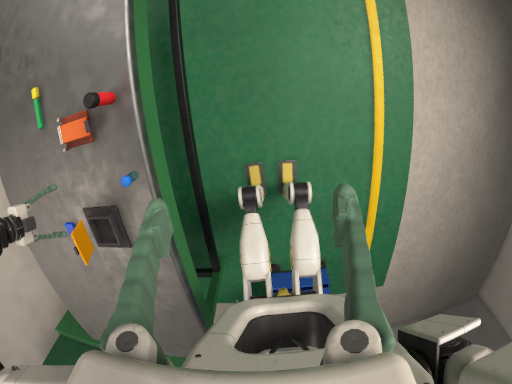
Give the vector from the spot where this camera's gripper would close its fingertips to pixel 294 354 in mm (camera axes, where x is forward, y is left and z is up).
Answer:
(167, -73, -275)

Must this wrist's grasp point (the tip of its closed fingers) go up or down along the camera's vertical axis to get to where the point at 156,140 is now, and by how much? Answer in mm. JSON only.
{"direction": "up", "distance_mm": 180}

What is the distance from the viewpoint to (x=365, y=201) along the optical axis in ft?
5.006

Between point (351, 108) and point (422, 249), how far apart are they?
4.782ft

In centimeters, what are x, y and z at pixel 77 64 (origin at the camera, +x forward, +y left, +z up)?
(47.6, 52.5, 37.5)

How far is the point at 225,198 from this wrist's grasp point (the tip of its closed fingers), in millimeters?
1372

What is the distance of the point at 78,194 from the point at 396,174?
1.785 metres

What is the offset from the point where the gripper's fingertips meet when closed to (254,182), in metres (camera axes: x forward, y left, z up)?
(1.257, 0.004, 0.071)

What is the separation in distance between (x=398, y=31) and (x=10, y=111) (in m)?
2.068

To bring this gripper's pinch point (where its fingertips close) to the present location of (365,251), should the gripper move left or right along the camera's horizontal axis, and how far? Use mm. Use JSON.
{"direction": "right", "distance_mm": 57}

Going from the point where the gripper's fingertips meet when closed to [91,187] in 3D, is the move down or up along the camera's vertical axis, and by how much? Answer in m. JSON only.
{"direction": "up", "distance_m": 0.028}

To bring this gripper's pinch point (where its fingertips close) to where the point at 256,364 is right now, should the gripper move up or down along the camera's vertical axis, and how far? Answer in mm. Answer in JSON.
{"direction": "down", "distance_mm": 278}

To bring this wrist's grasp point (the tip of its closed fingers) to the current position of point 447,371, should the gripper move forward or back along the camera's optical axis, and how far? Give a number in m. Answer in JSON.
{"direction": "forward", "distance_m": 0.025}

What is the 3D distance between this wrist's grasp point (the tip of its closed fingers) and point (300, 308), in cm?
52.5

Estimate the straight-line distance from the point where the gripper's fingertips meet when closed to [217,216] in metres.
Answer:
1.445

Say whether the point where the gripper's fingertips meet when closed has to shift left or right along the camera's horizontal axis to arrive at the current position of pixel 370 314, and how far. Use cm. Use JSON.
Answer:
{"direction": "right", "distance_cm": 4.5}

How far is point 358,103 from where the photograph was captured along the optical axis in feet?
4.157

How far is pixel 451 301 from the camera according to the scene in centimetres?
209.5

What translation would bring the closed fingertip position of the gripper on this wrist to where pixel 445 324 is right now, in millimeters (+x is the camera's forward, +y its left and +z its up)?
(104, -352, -229)

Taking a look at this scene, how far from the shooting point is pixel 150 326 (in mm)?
87
